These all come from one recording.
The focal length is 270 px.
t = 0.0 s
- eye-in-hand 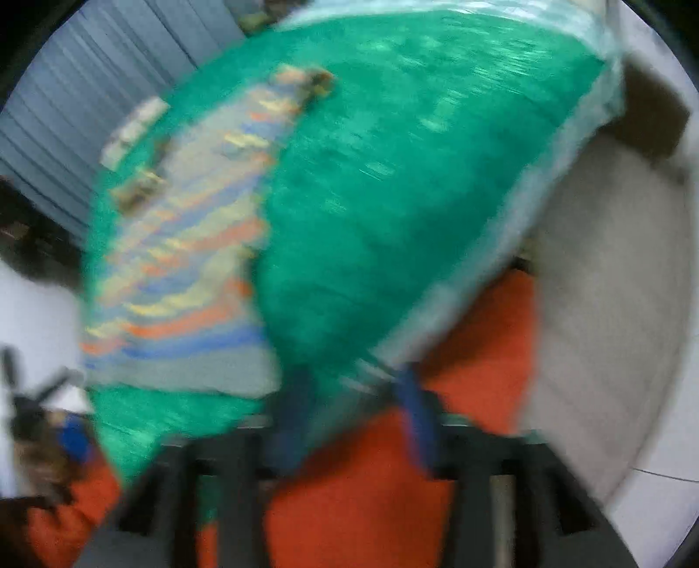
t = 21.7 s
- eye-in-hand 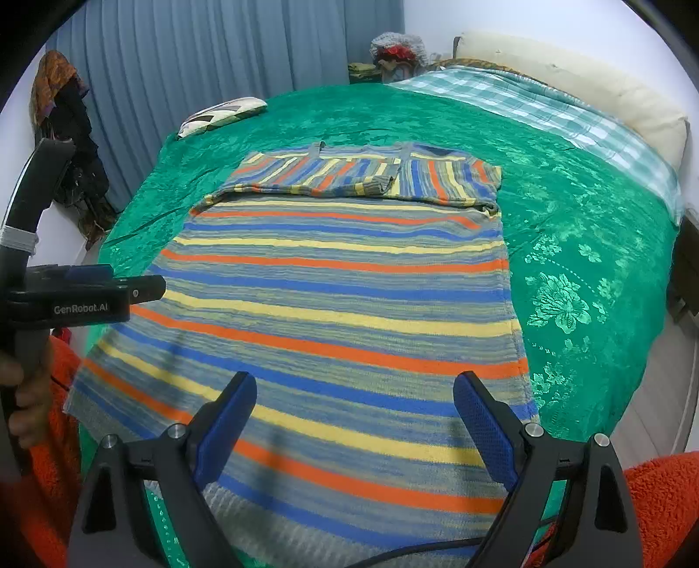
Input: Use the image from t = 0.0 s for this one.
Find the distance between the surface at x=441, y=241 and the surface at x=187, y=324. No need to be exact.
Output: My estimate is 226mm.
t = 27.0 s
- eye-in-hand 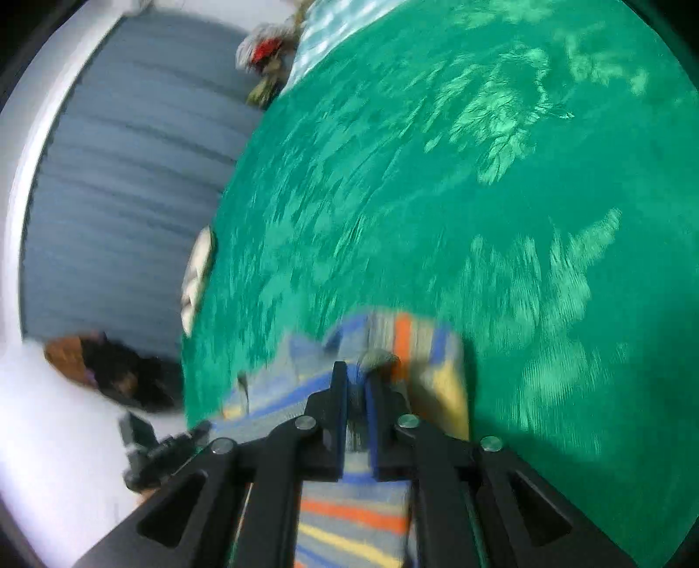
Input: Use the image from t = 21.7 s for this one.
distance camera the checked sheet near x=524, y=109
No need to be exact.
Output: It's 811mm away.
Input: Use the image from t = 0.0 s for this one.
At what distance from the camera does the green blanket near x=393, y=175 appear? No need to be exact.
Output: About 190mm.
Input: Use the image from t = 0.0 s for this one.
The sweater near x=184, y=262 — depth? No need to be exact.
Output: Roughly 242mm.
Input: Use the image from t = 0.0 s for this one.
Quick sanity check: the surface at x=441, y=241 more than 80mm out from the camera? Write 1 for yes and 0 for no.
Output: 1
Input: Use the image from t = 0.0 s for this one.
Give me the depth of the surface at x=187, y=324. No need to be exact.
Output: The surface at x=187, y=324 sits about 206mm away.
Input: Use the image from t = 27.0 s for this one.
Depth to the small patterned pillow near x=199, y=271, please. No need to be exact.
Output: Maybe 881mm.
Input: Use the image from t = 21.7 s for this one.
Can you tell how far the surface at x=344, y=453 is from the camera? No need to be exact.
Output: Roughly 123mm.
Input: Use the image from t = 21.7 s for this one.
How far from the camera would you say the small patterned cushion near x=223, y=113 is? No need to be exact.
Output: 787mm from the camera.
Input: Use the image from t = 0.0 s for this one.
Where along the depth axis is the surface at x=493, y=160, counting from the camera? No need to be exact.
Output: Maybe 201mm.
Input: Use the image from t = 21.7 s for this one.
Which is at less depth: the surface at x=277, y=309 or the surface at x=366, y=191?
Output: The surface at x=277, y=309 is in front.
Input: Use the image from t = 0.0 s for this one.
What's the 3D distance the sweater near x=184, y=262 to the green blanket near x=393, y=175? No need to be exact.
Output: Straight line: 224mm.
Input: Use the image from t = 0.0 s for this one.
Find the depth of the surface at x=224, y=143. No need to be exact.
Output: The surface at x=224, y=143 sits about 332mm away.
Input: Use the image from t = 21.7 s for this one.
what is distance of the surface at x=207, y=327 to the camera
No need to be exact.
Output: I'd estimate 189mm.
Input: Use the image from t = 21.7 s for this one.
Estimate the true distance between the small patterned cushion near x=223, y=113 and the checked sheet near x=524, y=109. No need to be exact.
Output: Straight line: 1313mm.
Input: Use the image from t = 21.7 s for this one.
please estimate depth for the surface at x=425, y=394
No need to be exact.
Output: 140mm from the camera.
